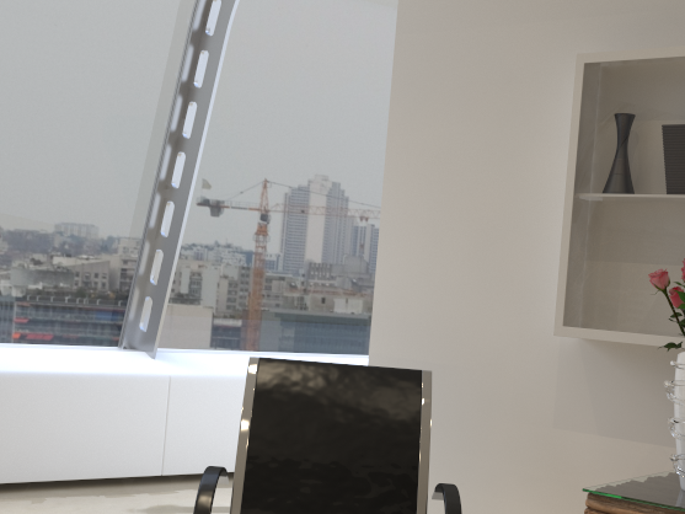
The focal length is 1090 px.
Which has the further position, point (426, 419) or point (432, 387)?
point (432, 387)

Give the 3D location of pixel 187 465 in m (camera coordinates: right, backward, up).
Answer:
(-0.90, -6.35, -1.21)

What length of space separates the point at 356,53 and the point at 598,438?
12.9 feet

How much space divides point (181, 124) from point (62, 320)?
52.1 inches

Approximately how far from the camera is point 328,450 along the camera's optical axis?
3530 millimetres

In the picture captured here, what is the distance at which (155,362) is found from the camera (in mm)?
6392

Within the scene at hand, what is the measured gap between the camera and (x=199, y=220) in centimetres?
668

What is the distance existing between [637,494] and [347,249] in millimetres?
4767

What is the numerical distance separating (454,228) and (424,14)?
84cm

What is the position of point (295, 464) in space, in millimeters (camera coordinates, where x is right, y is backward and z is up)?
(-150, -3508, -667)

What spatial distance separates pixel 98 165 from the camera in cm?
621

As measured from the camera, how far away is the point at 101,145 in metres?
6.18

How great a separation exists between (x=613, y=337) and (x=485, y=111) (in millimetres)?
1024

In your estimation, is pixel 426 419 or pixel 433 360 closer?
pixel 426 419

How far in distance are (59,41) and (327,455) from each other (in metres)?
3.28

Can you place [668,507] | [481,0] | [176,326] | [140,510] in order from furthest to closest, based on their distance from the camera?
[176,326] > [140,510] > [481,0] > [668,507]

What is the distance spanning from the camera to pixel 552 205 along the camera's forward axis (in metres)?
3.75

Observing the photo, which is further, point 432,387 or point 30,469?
point 30,469

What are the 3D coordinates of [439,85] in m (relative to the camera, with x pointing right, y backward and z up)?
(0.37, -4.09, 0.64)

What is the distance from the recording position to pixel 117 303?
6.54 metres

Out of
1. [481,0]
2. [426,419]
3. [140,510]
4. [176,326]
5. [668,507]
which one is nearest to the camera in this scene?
[668,507]

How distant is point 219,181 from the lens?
6670mm

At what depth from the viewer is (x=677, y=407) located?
112 inches
